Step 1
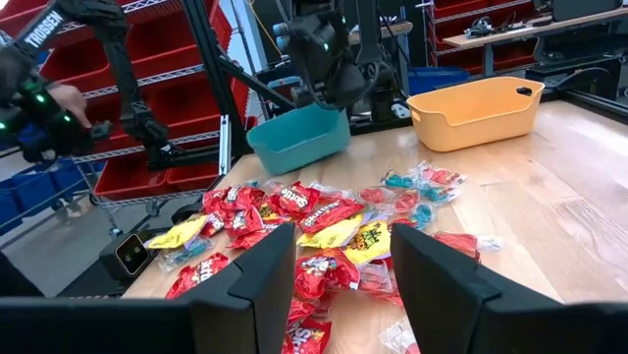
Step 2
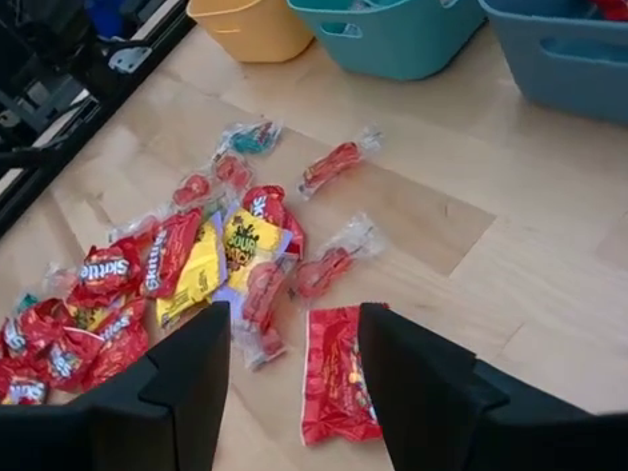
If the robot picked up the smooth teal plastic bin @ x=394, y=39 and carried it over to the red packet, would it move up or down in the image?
Down
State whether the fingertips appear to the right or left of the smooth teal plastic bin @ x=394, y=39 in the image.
Left
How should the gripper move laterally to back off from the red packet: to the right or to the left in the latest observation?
Left
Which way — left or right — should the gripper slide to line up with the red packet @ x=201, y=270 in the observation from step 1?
Left
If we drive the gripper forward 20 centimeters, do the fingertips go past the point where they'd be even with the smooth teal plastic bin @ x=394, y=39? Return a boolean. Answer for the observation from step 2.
False
